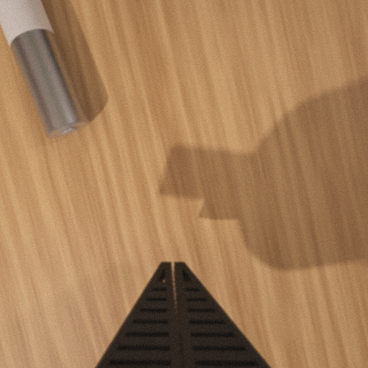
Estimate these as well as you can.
Distance from the fingertips to the battery @ (40, 62): 0.103 meters.
